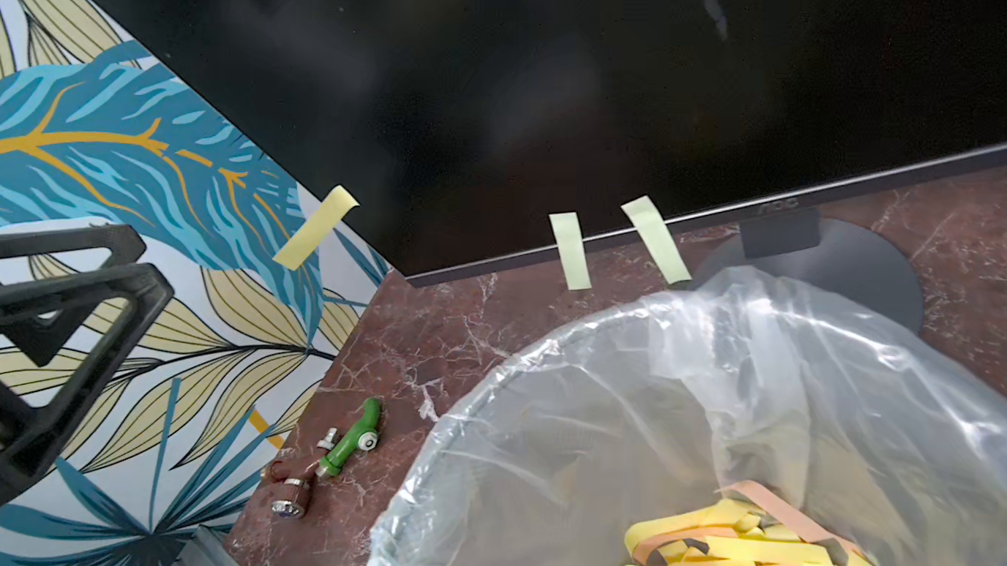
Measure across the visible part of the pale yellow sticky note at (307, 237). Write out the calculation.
Physical size ≈ 7.3 cm
Endpoints: (282, 265), (348, 192)
Size in the image = sqrt((348 - 282)^2 + (265 - 192)^2) = 98 px
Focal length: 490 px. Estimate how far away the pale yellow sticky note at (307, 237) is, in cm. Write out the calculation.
Distance = focal length * physical size / size in the image = 490 * 7.3 / 98 = 36.5 cm
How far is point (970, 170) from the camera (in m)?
0.271
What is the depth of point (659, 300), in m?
0.200
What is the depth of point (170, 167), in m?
0.599
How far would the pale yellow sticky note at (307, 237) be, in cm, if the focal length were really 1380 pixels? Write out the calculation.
Distance = focal length * physical size / size in the image = 1380 * 7.3 / 98 = 102.8 cm
